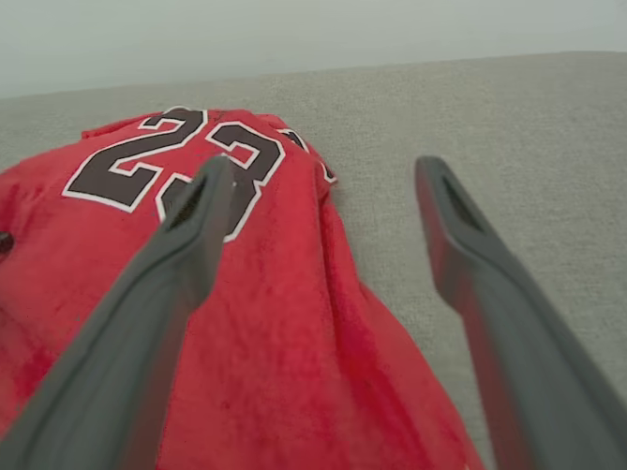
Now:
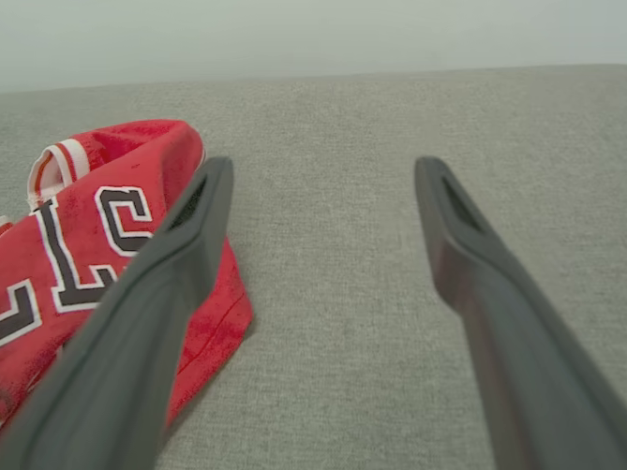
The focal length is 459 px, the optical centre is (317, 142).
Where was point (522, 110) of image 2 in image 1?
[494, 97]
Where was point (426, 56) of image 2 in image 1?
[404, 51]
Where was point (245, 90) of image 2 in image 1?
[225, 88]
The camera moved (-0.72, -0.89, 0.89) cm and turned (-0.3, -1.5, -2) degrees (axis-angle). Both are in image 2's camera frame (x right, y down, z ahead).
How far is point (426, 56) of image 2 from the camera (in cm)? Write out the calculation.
In image 1: (404, 51)
Lens distortion: small
Without the rotation = (404, 51) rotated by (0.3, 1.5, 2) degrees = (420, 51)
Parallax in x = 420 - 426 = -6 px, too small to triangulate
Depth by eye ≈ 63.5 cm
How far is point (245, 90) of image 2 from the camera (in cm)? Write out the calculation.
In image 1: (225, 88)
Lens distortion: small
Without the rotation = (225, 88) rotated by (0.3, 1.5, 2) degrees = (239, 83)
Parallax in y = 83 - 90 = -7 px, too small to triangulate
Depth by eye ≈ 46.1 cm
